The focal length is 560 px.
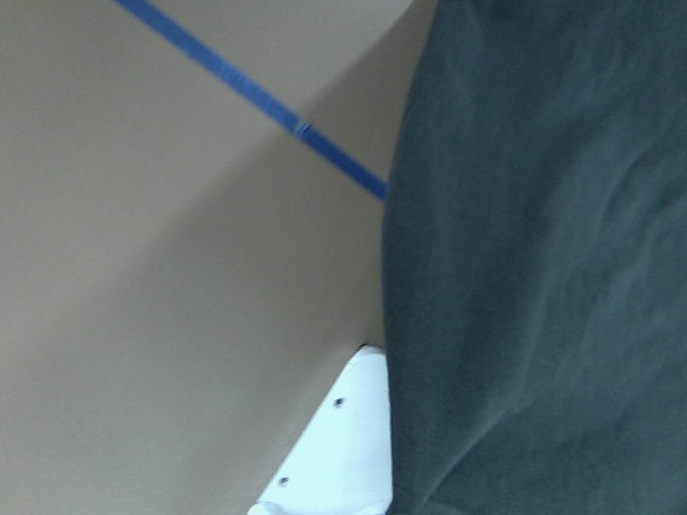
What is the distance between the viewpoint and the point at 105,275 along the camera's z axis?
0.31 m

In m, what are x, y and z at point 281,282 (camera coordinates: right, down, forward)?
(-0.037, 0.015, 0.333)

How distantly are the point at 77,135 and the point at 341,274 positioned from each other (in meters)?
0.16

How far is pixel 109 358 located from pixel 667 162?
0.36 meters

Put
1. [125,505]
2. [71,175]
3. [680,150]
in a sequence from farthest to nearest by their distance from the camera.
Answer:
[680,150], [125,505], [71,175]

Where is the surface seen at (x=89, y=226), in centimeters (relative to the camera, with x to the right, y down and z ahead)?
(-13.5, -1.7, 29.8)

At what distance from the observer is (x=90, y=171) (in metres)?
0.29

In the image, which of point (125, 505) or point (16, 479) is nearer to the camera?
point (16, 479)

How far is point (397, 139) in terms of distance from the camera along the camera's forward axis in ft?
1.08

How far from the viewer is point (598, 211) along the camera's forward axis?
1.132ft

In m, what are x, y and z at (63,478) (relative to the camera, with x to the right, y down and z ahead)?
(-0.158, 0.125, 0.319)

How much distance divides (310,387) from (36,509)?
16.7cm

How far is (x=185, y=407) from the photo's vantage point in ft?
1.09

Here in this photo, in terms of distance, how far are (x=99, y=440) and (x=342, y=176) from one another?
0.674 ft

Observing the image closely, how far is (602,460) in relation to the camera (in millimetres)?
369

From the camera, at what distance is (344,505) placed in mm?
363

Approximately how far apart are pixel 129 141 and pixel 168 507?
0.22 metres

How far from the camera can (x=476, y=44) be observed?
324 mm

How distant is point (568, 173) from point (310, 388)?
204mm

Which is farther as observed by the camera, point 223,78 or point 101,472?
point 101,472

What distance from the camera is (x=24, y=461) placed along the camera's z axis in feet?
1.02

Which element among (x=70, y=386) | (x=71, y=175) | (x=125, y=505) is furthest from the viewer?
(x=125, y=505)

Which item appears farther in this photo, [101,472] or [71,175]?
[101,472]
